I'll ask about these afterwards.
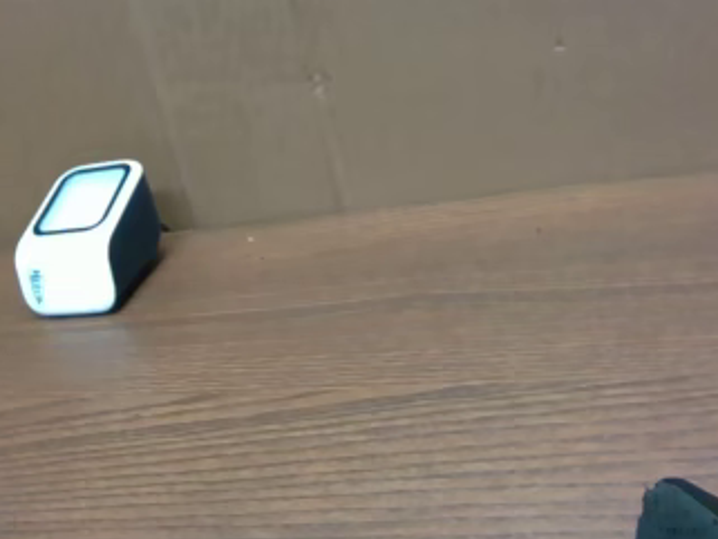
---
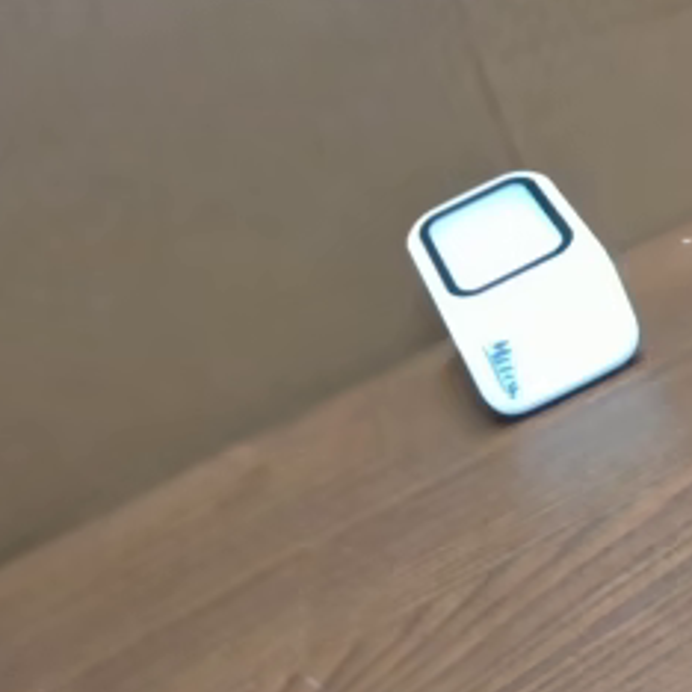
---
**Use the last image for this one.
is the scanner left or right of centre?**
right

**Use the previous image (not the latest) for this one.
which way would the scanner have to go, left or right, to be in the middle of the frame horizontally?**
right

